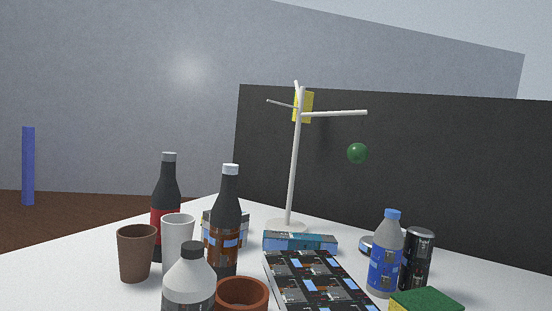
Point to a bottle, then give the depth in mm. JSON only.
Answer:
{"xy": [189, 282], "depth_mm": 362}

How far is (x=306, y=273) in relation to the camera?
58.4 cm

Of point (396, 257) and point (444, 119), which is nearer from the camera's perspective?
point (396, 257)

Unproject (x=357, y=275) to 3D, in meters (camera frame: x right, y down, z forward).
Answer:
(0.184, 0.269, 0.655)

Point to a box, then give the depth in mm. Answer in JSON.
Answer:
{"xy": [299, 241], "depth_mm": 727}

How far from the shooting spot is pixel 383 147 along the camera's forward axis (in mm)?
1015

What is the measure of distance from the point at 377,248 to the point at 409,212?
488mm

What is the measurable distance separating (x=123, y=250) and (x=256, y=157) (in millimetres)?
763

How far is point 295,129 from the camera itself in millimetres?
847

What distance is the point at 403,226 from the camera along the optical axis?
100.1 cm

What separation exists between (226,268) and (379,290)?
11.90 inches

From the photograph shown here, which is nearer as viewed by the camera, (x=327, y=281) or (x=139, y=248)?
(x=139, y=248)

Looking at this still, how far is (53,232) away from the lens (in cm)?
231.9

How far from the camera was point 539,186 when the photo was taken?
0.84 meters

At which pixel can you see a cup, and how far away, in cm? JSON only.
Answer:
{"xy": [175, 237], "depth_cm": 54.9}

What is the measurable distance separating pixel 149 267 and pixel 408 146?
2.768 ft

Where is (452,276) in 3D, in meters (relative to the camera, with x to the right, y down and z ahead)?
(0.425, 0.290, 0.699)

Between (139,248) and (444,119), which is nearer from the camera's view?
(139,248)

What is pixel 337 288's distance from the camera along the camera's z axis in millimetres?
542

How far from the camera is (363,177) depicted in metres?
1.05
